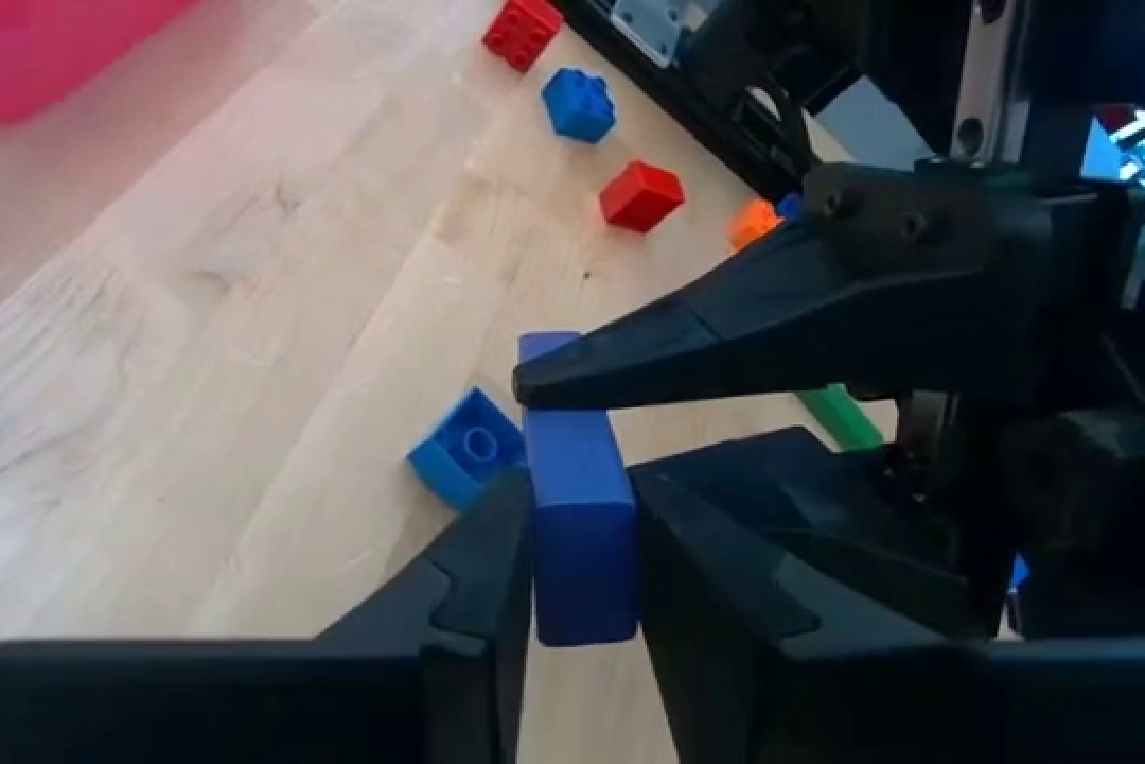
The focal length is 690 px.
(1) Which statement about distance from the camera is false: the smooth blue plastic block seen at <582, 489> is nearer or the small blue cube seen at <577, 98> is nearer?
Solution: the small blue cube is nearer
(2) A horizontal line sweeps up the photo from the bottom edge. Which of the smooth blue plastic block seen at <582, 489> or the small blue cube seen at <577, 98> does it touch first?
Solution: the smooth blue plastic block
